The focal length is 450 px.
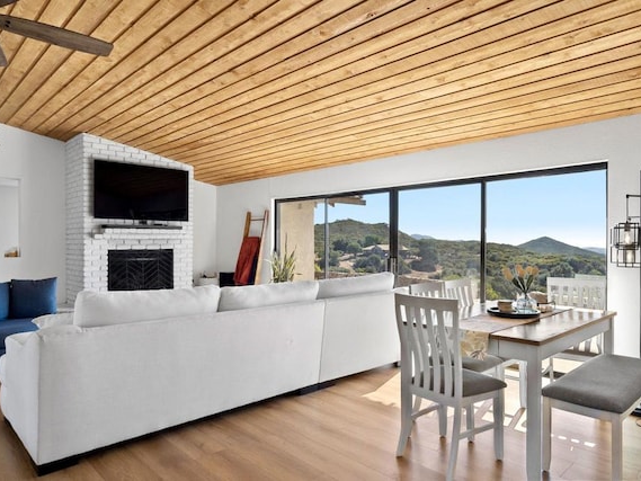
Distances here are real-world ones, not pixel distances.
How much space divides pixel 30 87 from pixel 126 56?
174cm

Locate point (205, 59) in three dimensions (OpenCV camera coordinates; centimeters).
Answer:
(-92, -145, 361)

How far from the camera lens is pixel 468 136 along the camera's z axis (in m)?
4.71

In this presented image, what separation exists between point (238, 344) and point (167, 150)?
439 centimetres

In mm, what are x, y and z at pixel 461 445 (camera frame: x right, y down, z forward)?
(886, 1291, 2877)

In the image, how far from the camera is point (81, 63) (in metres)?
3.98

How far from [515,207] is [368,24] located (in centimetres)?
275

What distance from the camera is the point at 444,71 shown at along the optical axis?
11.1ft

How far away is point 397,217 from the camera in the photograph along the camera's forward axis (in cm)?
585

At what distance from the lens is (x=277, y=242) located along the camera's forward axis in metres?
7.60

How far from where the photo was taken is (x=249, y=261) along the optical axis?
25.4 ft

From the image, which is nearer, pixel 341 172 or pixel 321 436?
pixel 321 436

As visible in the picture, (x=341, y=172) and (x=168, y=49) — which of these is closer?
(x=168, y=49)

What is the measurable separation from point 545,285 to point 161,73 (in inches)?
164

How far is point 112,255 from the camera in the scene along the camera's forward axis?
21.2 ft

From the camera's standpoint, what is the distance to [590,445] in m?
2.85

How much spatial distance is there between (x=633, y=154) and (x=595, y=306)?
1.34 meters

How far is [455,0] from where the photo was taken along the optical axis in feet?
8.44

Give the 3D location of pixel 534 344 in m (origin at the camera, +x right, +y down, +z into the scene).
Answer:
(1.09, 0.53, 2.34)

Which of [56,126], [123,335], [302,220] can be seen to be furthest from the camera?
[302,220]

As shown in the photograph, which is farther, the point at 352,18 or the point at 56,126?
the point at 56,126

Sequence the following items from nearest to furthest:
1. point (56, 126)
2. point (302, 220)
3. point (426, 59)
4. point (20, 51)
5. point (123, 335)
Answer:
1. point (123, 335)
2. point (426, 59)
3. point (20, 51)
4. point (56, 126)
5. point (302, 220)

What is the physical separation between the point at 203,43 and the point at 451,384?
2.88 m
